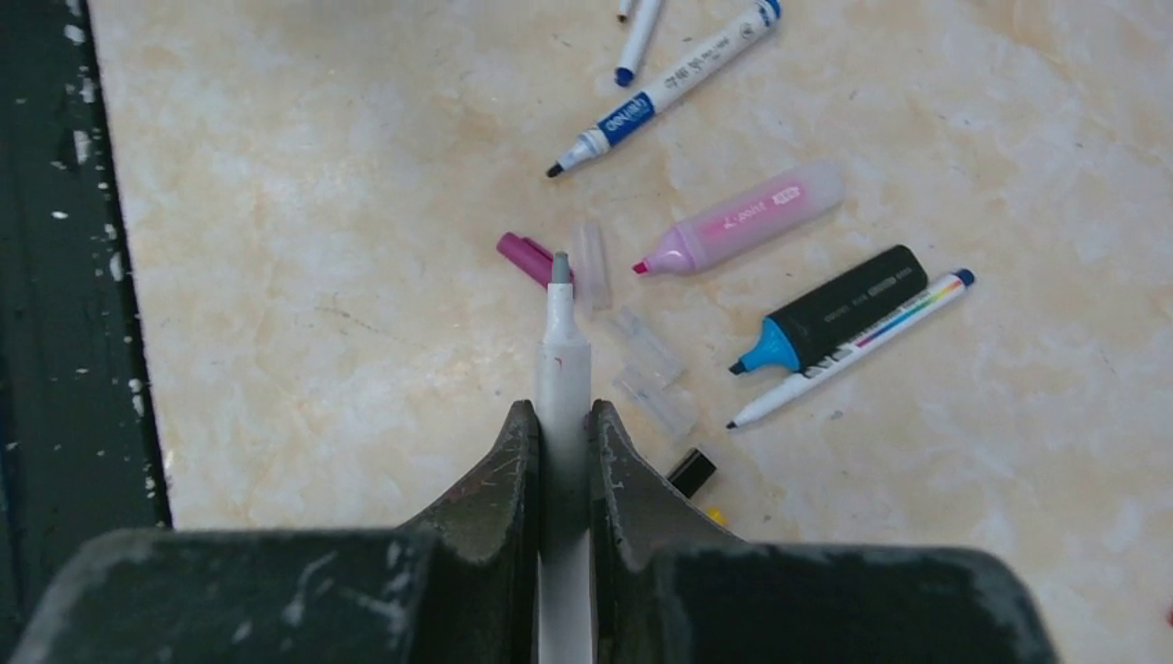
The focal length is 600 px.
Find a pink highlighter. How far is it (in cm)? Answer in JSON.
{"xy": [739, 220], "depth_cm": 26.9}
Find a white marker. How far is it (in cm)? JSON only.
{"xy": [563, 339], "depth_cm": 13.0}
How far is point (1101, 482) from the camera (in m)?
0.27
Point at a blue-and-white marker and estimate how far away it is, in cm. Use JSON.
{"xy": [671, 83], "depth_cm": 27.9}
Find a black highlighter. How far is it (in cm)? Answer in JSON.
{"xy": [837, 309], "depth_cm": 26.3}
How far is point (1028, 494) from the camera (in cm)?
26.5
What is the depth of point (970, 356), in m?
0.27
